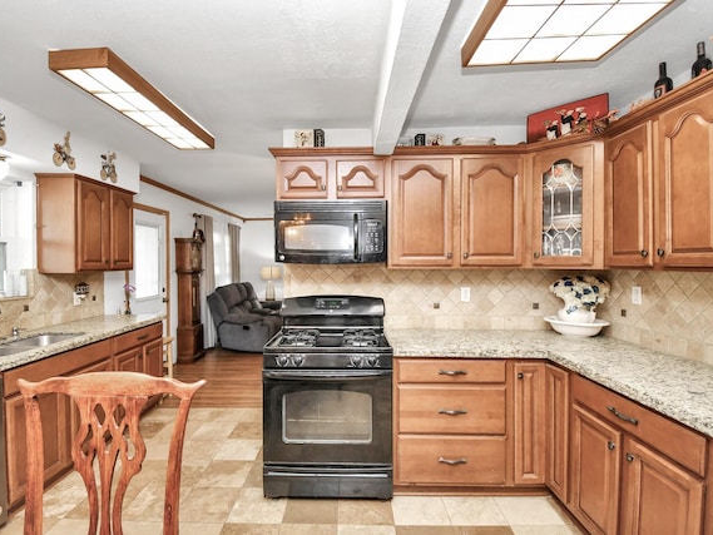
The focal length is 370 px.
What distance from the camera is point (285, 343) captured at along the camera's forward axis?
7.33 feet

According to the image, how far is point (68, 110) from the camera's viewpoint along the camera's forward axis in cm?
247

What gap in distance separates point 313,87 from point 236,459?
254cm

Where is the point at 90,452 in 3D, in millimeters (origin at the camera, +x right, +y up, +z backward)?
(-770, -537, -1033)

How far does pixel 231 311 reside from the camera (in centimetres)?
592

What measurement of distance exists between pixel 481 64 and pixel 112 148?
320 centimetres

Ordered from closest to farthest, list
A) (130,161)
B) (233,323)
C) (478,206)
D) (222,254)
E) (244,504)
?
(244,504), (478,206), (130,161), (233,323), (222,254)

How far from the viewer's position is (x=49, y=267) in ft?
9.14

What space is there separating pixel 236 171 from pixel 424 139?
241 centimetres

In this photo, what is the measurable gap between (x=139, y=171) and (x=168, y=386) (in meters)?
3.72

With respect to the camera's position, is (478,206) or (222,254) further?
(222,254)

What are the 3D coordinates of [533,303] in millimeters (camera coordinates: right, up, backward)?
(1306, -270, -2773)

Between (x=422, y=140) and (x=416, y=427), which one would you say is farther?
(x=422, y=140)

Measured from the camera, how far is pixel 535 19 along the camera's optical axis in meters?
1.47

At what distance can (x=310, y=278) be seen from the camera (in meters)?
2.82

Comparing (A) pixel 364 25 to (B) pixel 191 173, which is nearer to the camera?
(A) pixel 364 25

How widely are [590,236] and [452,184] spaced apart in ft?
2.87

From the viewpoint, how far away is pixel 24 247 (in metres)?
2.73

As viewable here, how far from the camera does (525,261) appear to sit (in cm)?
250

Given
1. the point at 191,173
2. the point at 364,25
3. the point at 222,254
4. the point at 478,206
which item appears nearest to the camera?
the point at 364,25

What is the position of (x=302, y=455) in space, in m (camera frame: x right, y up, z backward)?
(-0.32, -1.09, -2.12)

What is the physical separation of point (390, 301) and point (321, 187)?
994 mm

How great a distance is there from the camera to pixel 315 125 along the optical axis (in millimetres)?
2785
